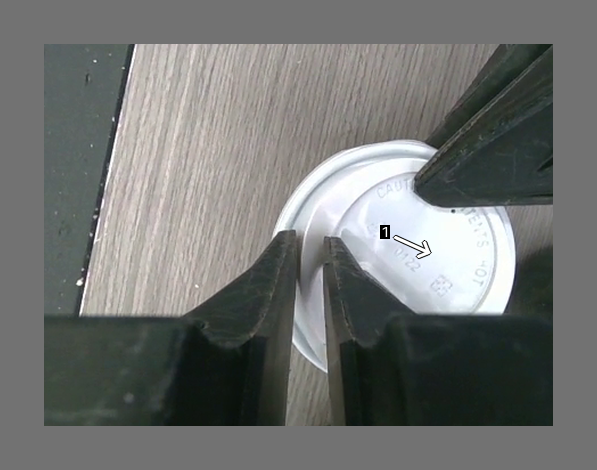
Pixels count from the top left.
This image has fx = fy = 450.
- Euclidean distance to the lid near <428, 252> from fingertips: 4 cm
